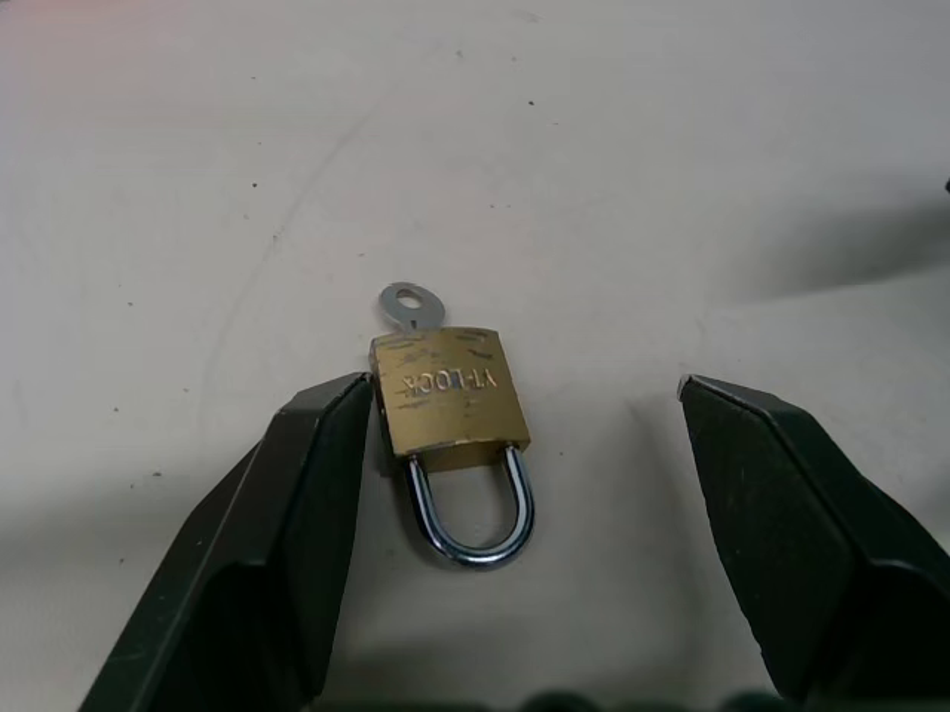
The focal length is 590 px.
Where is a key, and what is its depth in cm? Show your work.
Position in the image: (411, 309)
Edges: (380, 306), (443, 306)
Span in the image = 443 - 380 = 63 px
True span ≈ 1.2 cm
Distance = focal length * true span / span in the image = 590 * 1.2 / 63 = 11.2 cm
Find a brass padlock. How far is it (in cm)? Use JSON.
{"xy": [449, 390], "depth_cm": 9.6}
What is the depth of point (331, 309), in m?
0.111
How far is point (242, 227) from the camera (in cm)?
11.8
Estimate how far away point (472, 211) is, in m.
0.134
